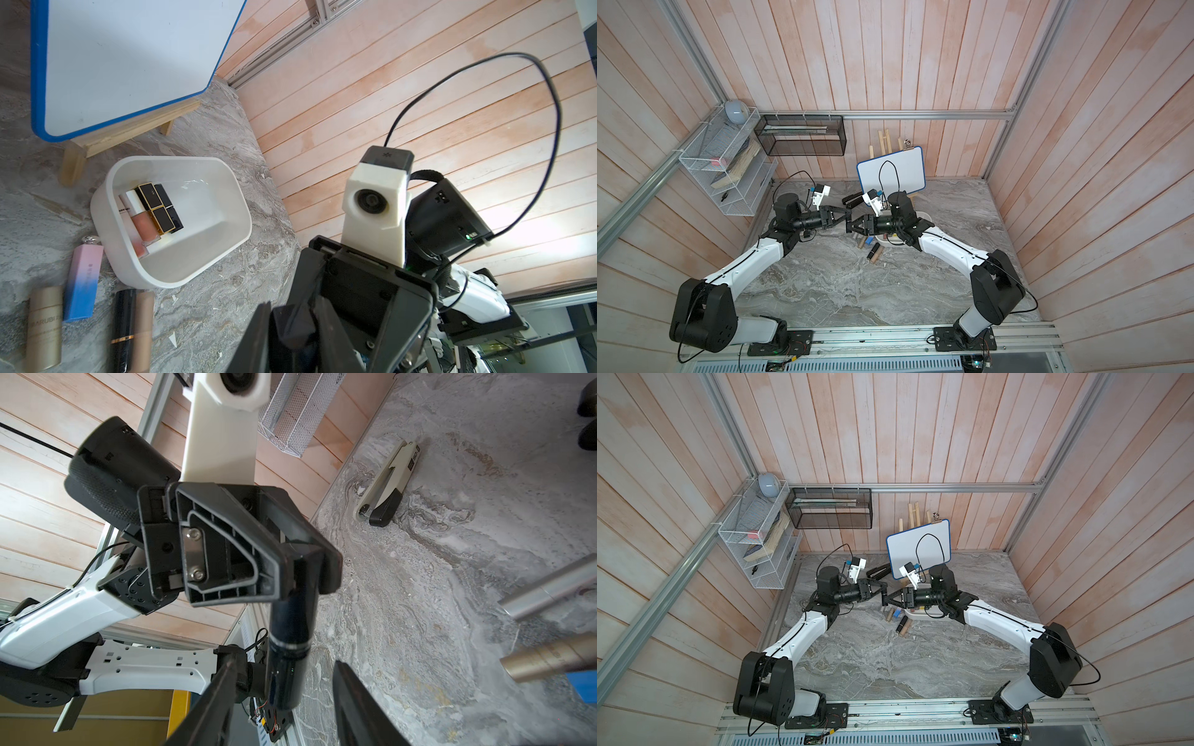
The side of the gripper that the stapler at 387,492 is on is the right.
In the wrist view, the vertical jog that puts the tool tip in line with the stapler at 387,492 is 2 cm up.
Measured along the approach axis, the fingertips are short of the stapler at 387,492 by 31 cm.
